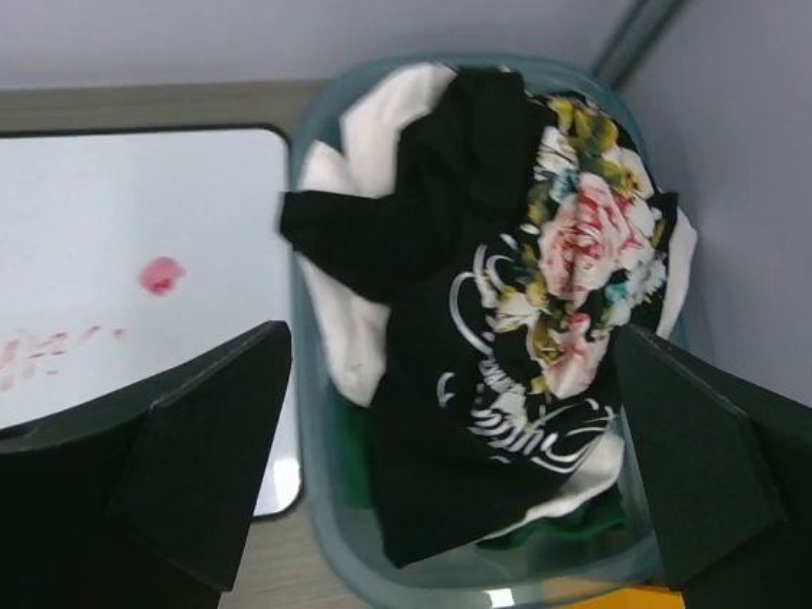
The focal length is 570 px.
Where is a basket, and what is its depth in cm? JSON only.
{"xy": [322, 495], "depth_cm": 34.5}
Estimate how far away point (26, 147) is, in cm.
42.6
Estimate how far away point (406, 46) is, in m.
0.468
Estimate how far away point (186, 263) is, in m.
0.421
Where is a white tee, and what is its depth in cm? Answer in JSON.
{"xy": [358, 335], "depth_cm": 38.3}
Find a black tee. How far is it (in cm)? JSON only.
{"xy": [430, 205], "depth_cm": 35.0}
